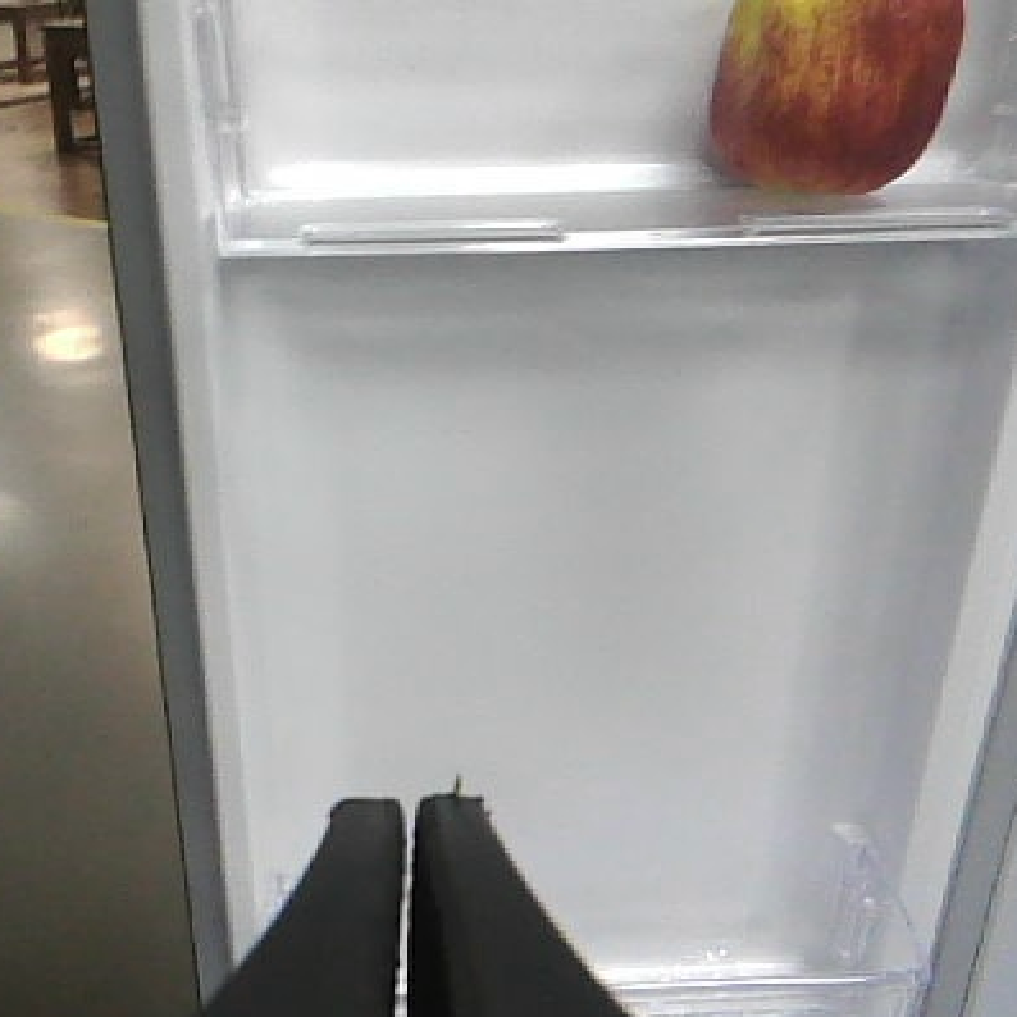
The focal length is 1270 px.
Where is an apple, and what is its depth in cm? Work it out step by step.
Pixel: (828, 96)
Opposite edges: (713, 97), (943, 97)
Span in the image = 943 - 713 = 230 px
Physical span ~ 6.7 cm
Depth = focal length * physical span / span in the image = 1270 * 6.7 / 230 = 37.0 cm
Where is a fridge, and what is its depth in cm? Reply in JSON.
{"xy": [600, 485], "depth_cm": 50.0}
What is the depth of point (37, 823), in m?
1.858
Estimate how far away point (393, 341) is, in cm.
46.5
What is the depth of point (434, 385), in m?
0.475
